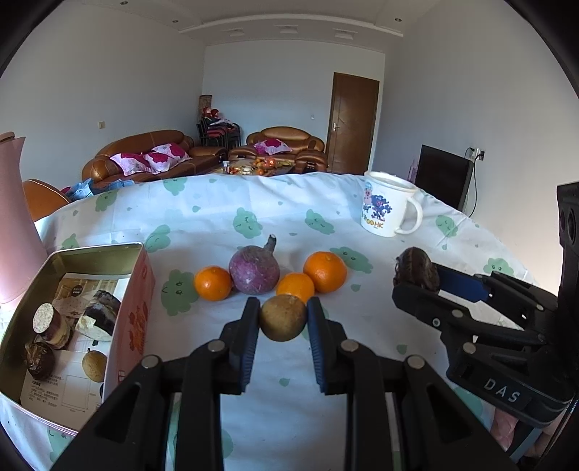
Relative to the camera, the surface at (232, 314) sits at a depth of 198 mm.
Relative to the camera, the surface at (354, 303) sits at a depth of 220 mm.
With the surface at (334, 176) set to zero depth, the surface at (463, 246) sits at -131 mm.
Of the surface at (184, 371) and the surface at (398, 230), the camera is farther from the surface at (398, 230).
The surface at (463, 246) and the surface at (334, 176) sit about 297 mm from each other.
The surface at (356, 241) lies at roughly 337 mm from the camera.
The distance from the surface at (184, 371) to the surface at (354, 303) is 190 mm.
